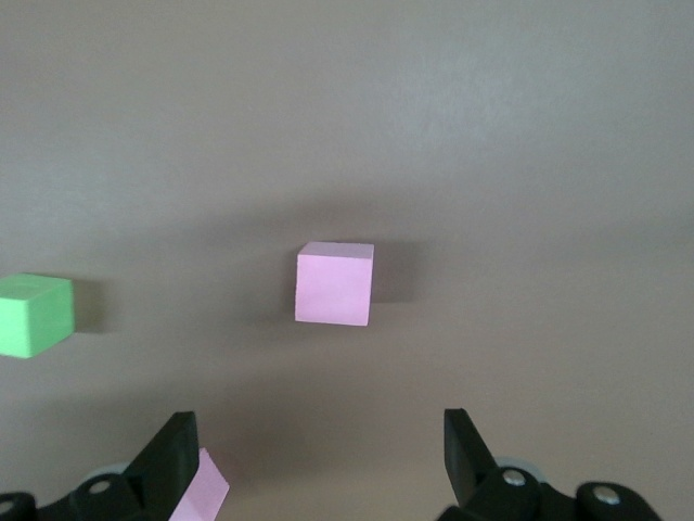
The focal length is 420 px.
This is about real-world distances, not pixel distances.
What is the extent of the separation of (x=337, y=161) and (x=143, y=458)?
0.31 meters

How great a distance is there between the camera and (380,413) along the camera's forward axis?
443 millimetres

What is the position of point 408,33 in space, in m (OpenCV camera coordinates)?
(0.049, -0.191, 0.348)

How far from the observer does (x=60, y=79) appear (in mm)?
382

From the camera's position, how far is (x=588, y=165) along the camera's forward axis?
0.36 m

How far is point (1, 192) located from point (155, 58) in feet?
0.70

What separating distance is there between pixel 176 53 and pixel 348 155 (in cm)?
17.7

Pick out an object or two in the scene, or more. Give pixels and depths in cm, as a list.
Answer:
- green block [33,315]: 39.2 cm
- pink block [201,492]: 44.5 cm

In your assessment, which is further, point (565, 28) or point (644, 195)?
point (644, 195)

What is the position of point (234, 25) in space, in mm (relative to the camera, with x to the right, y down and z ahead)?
(-99, -204, 358)

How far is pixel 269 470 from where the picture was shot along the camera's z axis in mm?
476

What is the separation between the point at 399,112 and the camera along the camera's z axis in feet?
1.20

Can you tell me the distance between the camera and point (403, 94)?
36.1 cm

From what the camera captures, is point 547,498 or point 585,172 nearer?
point 547,498

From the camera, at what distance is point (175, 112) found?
1.252 ft

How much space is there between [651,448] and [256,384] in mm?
413

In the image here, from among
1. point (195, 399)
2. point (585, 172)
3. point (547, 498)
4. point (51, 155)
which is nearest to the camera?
point (547, 498)

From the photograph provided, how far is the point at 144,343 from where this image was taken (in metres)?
0.45
